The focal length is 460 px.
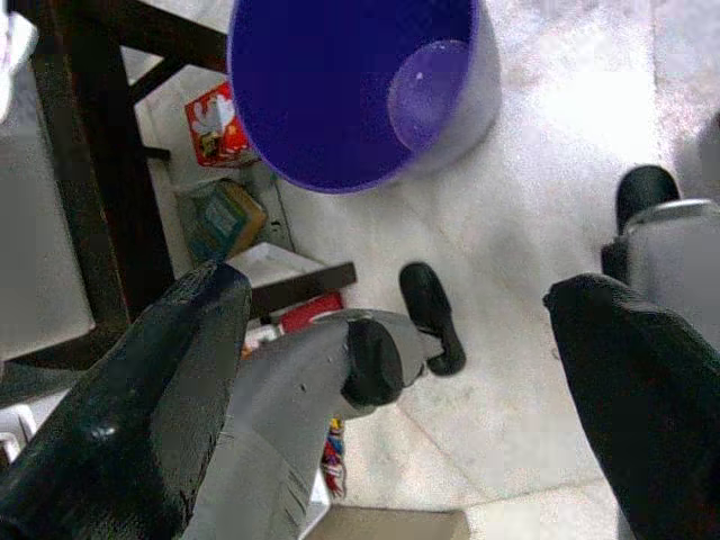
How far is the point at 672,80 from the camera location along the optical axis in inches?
20.98

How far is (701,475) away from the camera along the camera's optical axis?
6.1cm

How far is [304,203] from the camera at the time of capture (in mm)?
800

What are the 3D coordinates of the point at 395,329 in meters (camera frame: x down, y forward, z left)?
(0.064, 0.463, -0.037)

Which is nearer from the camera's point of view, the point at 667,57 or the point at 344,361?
the point at 344,361

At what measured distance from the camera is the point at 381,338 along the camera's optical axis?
40.7 centimetres

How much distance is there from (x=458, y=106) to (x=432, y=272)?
0.35 meters

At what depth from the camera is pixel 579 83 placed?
0.58 meters

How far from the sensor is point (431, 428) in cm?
74.1

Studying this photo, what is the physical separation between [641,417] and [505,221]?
596 mm

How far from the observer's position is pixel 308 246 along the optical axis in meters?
0.81

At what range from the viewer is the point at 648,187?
21.75 inches

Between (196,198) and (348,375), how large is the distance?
60.6 cm

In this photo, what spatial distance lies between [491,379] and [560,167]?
1.039 ft

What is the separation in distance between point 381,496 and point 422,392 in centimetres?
22.4

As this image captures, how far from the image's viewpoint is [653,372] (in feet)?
0.22

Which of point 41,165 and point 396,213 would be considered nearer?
point 41,165

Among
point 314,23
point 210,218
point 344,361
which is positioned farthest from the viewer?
point 210,218

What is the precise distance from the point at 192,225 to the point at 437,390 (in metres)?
0.53

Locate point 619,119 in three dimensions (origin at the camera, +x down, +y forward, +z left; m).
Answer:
(-0.179, 0.562, -0.321)

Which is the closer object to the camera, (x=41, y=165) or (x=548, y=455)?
(x=41, y=165)

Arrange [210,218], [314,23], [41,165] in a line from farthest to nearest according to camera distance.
[210,218]
[314,23]
[41,165]

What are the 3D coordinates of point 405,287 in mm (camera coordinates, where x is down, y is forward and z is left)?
(33, 703, -72)
